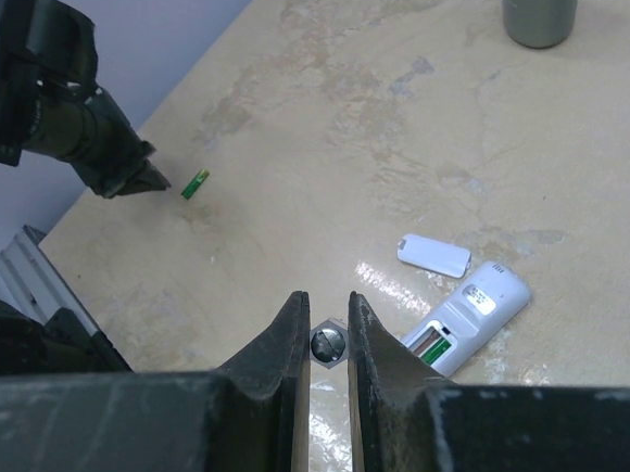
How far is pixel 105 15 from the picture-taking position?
587mm

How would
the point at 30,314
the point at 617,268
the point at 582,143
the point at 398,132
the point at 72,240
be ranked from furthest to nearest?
the point at 72,240, the point at 30,314, the point at 398,132, the point at 582,143, the point at 617,268

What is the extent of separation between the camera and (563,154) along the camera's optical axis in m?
0.365

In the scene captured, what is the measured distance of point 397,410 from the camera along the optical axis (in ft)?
0.137

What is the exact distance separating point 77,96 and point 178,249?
0.188 meters

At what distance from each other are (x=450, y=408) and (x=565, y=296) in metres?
0.336

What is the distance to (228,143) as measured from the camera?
1.812 ft

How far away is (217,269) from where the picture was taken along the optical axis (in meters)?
0.466

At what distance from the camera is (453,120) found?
42.8 cm

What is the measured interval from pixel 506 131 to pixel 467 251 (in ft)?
0.424

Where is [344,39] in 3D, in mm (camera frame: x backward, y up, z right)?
(-552, 251, 39)

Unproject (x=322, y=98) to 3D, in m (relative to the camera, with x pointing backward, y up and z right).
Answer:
(-0.520, 0.166, 0.009)

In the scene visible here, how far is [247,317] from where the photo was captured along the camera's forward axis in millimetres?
423

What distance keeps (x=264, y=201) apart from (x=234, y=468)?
44.8 centimetres

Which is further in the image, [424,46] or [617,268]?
[424,46]

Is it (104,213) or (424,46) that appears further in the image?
(104,213)

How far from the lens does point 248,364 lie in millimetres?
84

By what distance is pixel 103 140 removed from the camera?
1.394 ft

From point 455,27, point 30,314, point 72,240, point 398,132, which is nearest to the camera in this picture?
point 398,132

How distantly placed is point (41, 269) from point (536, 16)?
656mm

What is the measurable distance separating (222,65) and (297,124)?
20.1cm

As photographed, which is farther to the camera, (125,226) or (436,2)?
(125,226)

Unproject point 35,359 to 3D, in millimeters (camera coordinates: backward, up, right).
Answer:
(-384, -110, -249)
